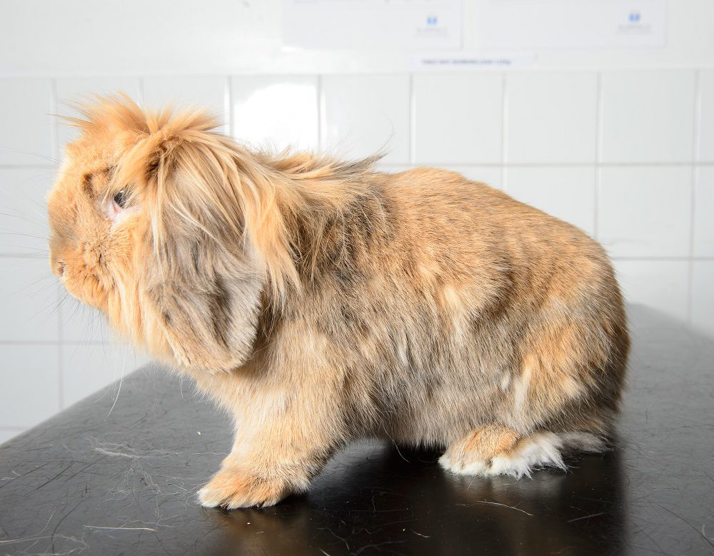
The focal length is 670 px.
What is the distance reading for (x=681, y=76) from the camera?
6.80ft

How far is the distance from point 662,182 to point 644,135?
0.52 ft

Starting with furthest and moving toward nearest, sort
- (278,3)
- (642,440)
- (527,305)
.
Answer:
1. (278,3)
2. (642,440)
3. (527,305)

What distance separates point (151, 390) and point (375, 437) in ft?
2.08

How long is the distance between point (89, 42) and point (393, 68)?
3.22 feet

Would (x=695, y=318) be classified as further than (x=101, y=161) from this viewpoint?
Yes

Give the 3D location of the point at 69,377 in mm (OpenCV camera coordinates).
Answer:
(-986, 340, 2287)

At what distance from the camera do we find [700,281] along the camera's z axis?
7.11ft

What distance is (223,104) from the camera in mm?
2160

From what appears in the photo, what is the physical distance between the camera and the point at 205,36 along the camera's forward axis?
84.0 inches

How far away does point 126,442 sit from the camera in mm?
982

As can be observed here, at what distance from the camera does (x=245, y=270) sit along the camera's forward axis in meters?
0.71

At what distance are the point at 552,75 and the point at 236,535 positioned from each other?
182 centimetres

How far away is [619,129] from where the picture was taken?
82.7 inches

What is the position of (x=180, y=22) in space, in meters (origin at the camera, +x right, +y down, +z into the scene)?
(-0.56, -0.81, 2.12)

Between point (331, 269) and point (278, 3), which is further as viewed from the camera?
point (278, 3)

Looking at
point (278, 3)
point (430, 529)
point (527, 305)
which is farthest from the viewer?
point (278, 3)

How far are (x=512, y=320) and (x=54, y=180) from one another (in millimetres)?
571

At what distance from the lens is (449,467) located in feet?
2.78

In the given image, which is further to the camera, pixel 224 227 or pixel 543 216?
pixel 543 216

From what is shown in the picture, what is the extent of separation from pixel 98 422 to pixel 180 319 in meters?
0.48

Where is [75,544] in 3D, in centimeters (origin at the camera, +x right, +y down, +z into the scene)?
(-27, 26, 65)

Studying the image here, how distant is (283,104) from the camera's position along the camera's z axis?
2.16 meters
